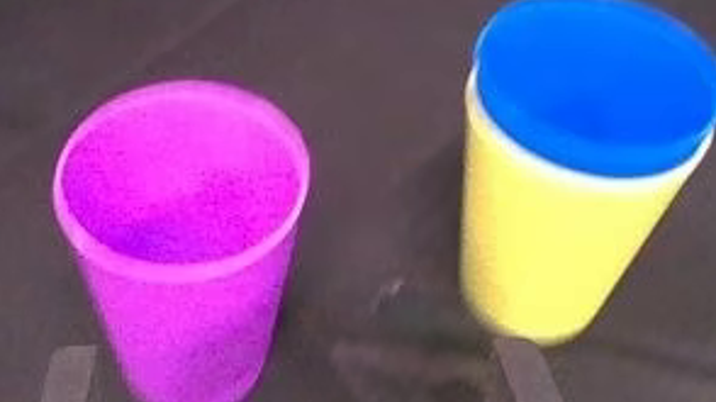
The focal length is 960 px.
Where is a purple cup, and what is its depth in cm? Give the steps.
Position in the image: (183, 242)
Edges: (131, 389), (207, 81)
Size in pixels = sqrt((207 - 131)**2 + (389 - 81)**2) = 317 px
Actual size ~ 9.1 cm
Depth = focal length * actual size / size in pixels = 960 * 9.1 / 317 = 27.6 cm
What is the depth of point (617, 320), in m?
0.305
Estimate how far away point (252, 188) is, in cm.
27.4
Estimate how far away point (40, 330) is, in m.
0.303
